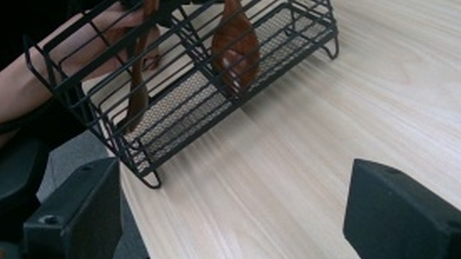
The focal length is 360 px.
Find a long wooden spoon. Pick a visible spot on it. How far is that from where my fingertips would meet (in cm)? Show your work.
Where the fingertips would meet: pixel (226, 174), depth ~ 11.2 cm
Long wooden spoon: pixel (234, 42), depth ~ 28.4 cm
Ahead = object depth - fingertip depth = 28.4 - 11.2 = 17.2 cm
Right of the fingertips ~ 2.0 cm
Down from the fingertips ~ -9.3 cm
Straight-line distance = sqrt(ahead**2 + right**2 + down**2) = sqrt(17.2**2 + 2.0**2 + (-9.3)**2) = 19.7 cm
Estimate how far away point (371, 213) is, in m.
0.089
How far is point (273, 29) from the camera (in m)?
0.380
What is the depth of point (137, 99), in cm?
30.4
